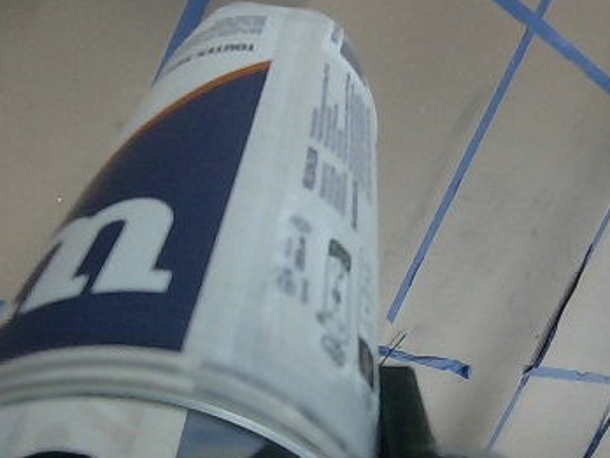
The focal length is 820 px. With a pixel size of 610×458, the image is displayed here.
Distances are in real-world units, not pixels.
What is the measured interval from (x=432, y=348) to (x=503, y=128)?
16.9 centimetres

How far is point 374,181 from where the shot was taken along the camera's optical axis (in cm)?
21.4

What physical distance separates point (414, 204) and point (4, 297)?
0.259 m

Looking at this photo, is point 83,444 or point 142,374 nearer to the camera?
point 142,374

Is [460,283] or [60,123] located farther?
[460,283]

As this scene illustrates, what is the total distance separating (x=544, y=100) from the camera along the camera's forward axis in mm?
560

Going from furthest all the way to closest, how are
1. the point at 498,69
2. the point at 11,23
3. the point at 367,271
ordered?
the point at 498,69, the point at 11,23, the point at 367,271

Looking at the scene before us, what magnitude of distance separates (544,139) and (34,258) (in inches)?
14.77

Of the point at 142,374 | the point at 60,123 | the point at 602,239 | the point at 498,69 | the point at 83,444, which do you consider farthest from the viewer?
the point at 602,239

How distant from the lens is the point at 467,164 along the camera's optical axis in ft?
1.747

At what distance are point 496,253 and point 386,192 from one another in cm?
15.3

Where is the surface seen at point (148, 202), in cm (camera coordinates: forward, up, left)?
(15.4, 0.5, 2.9)

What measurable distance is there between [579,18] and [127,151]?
1.459 ft

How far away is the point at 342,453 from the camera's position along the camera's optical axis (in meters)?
0.126

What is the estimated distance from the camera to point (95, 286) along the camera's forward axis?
0.134m

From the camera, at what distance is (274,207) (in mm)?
155

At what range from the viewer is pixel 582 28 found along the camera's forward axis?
0.554 metres

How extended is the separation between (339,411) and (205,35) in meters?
0.137

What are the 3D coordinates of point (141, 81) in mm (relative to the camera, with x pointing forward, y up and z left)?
(348, 63, 70)

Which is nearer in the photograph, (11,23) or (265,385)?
(265,385)

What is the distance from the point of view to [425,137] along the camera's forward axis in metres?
0.491

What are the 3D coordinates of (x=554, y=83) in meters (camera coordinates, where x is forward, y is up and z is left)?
(0.560, 0.100, -0.171)

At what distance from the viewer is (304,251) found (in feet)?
0.496
